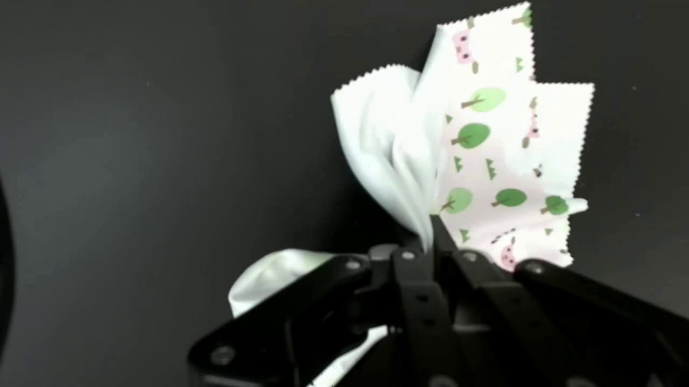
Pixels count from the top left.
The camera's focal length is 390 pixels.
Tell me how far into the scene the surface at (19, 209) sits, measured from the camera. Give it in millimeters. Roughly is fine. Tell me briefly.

207 millimeters, roughly.

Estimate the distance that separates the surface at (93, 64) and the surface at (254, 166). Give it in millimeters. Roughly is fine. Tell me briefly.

roughly 88 millimeters

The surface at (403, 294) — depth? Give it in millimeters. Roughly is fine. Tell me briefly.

Somewhere near 99 millimeters.

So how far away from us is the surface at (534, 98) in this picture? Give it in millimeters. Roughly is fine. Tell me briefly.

Looks like 197 millimeters.

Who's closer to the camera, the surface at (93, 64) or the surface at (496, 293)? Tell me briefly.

Looks like the surface at (496, 293).

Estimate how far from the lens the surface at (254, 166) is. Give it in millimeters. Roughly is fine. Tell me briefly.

205 millimeters.

